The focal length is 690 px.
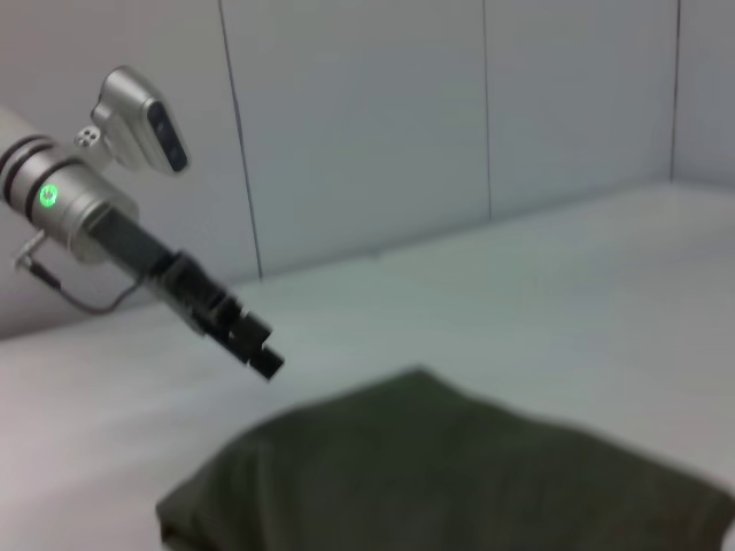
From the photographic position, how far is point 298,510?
425 millimetres

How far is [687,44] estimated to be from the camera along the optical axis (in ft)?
3.855

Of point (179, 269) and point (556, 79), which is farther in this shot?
point (556, 79)

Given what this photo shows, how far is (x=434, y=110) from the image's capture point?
3.345 ft

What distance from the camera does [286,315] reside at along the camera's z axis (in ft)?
2.577

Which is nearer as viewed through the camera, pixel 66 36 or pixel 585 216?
pixel 66 36

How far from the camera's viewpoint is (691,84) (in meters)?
1.184

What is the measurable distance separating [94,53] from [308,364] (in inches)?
17.73

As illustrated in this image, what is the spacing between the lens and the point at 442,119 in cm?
102.9

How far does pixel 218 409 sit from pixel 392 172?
20.75 inches

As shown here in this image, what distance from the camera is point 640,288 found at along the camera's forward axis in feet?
2.474

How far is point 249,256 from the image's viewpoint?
3.083 ft

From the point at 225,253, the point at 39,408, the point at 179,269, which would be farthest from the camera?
the point at 225,253

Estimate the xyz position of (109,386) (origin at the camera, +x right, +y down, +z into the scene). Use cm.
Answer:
(-24.4, 10.0, 64.7)

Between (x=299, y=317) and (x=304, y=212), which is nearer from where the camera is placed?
(x=299, y=317)

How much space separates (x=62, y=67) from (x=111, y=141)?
29.8cm

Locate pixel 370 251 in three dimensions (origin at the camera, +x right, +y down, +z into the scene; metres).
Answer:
(-0.006, -0.039, 1.021)

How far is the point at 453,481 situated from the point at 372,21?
69.1 centimetres

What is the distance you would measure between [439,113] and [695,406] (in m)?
0.631

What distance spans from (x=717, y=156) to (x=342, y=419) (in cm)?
92.3

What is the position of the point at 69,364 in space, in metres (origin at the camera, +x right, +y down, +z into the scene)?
(-0.308, 0.087, 0.709)

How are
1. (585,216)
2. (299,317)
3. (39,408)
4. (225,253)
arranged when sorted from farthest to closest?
(585,216)
(225,253)
(299,317)
(39,408)

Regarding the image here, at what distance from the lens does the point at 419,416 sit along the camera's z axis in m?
0.526
